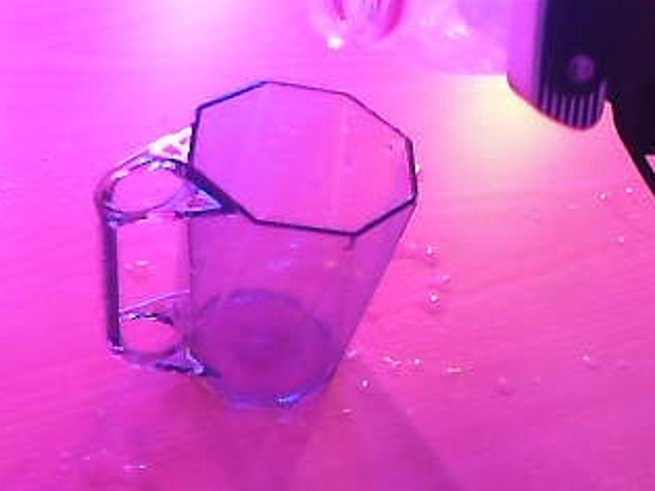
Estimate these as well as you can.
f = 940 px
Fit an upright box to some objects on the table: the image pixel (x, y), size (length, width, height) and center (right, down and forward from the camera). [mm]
1. clear plastic mug: [195, 166]; [108, 100, 104]; [-28, -8, 360] mm

